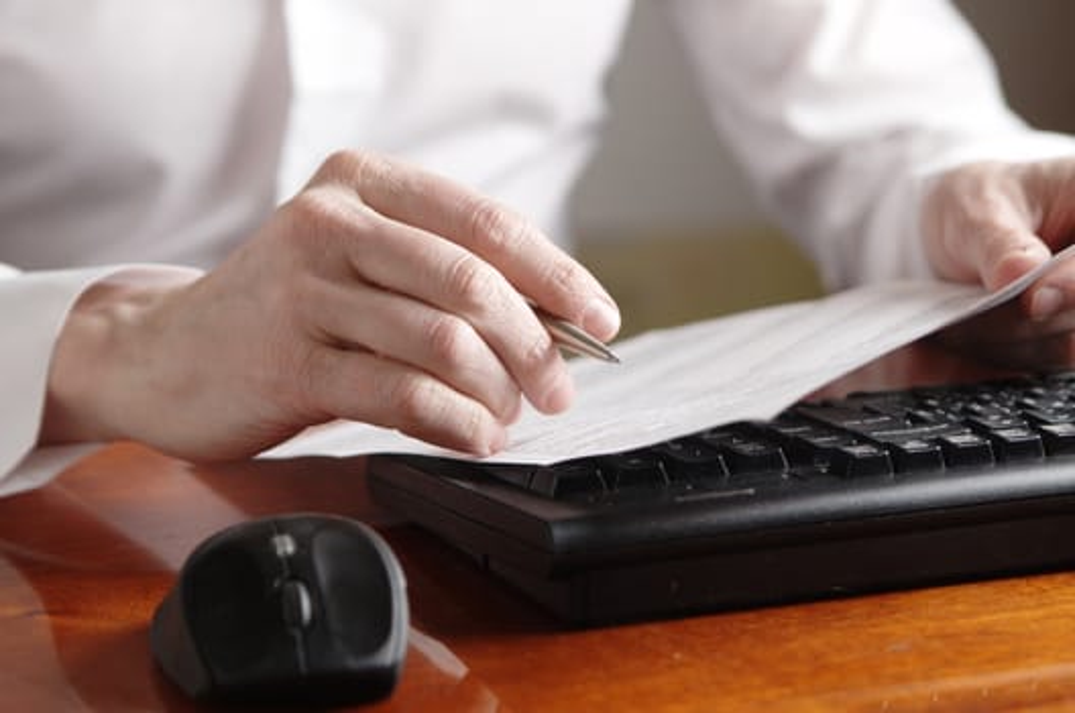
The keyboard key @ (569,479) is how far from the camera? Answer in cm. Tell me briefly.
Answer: Roughly 65.7 centimetres.
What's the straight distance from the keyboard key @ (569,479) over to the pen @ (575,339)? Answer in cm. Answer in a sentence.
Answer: That's roughly 6.8 centimetres.
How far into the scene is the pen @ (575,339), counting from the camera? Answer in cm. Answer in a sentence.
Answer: I'd say 71.3 centimetres.
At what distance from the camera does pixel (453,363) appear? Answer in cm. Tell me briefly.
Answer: About 71.2 centimetres from the camera.
